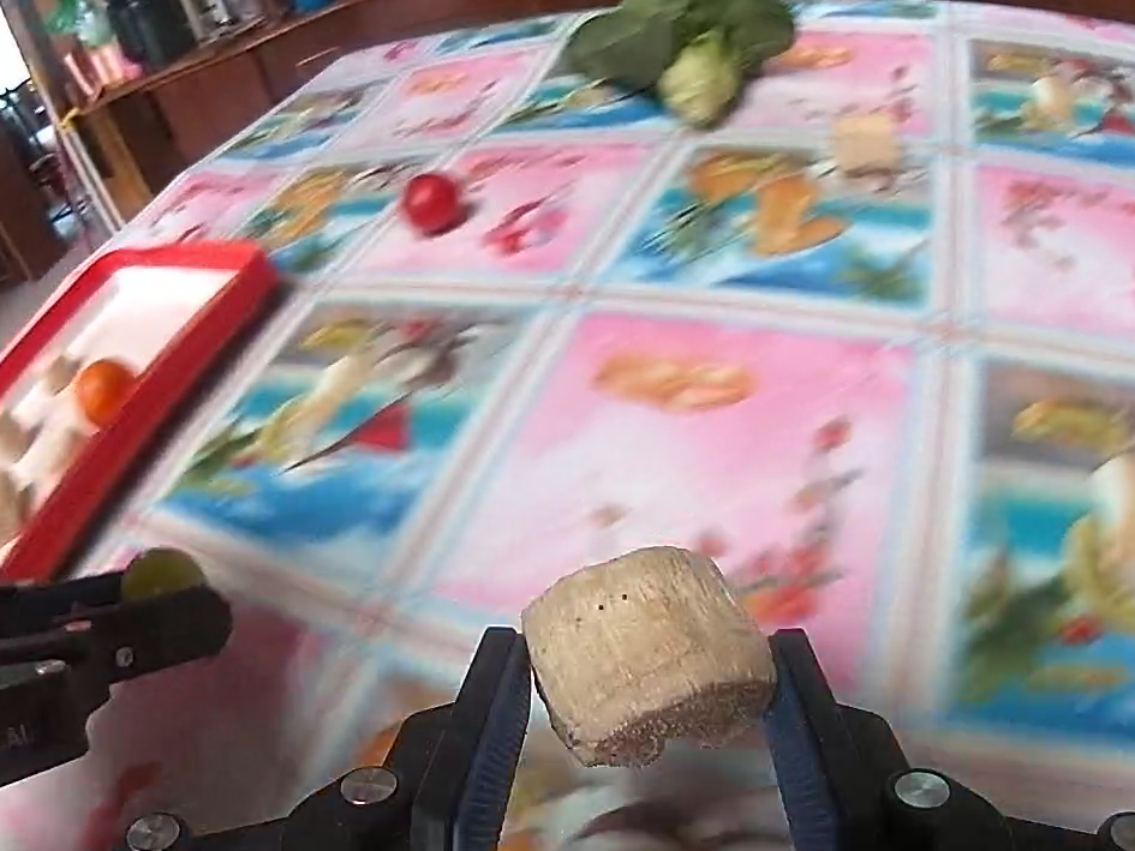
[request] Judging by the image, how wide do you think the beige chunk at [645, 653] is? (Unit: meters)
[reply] 0.034 m
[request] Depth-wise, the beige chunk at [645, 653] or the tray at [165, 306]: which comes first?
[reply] the beige chunk
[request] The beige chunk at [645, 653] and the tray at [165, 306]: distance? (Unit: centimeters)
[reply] 39.4 cm
